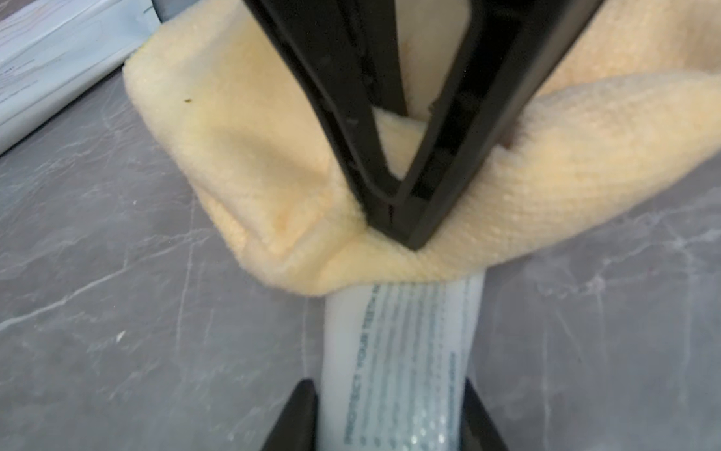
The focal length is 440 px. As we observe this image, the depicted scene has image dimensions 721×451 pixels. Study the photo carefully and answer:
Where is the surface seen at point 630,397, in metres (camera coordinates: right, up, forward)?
(0.055, -0.032, 0.092)

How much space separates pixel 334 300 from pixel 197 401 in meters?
0.05

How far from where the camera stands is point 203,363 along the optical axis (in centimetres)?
13.4

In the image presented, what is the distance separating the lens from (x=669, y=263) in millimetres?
96

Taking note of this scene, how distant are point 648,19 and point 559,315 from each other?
0.209ft

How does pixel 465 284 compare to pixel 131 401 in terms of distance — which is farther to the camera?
pixel 131 401

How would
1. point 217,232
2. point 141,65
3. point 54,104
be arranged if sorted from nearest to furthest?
point 141,65 → point 217,232 → point 54,104

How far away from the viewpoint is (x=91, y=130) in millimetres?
200

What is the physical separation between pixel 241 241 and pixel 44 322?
98 millimetres

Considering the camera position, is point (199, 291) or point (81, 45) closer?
point (199, 291)

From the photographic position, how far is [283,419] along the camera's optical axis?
0.09 meters

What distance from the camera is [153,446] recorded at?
0.13 meters

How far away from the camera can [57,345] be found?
159 millimetres

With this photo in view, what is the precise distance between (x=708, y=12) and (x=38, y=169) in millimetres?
249

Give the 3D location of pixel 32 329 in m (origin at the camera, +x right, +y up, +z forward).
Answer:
(-0.114, -0.032, 0.167)

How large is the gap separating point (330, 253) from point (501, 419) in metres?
0.05

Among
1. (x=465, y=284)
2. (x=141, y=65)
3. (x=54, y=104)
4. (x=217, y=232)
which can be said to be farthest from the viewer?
(x=54, y=104)

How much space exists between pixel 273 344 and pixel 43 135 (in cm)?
16.9

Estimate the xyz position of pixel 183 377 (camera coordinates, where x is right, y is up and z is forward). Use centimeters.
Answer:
(-5.0, -3.9, 13.5)

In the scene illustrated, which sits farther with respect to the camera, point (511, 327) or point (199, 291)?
point (199, 291)

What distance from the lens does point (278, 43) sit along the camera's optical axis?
0.07 metres

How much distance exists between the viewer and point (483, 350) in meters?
0.11

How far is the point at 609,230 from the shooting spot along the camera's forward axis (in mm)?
103
